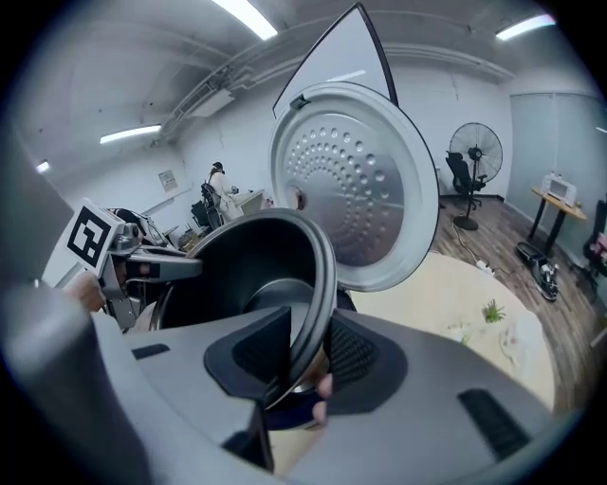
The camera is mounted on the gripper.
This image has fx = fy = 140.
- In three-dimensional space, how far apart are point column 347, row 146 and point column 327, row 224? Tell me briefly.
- Roughly 106 mm.
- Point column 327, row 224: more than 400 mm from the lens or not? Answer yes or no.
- no
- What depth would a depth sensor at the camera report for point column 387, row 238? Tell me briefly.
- Depth: 133 mm.
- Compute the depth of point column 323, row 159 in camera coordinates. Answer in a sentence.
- I'd estimate 153 mm.
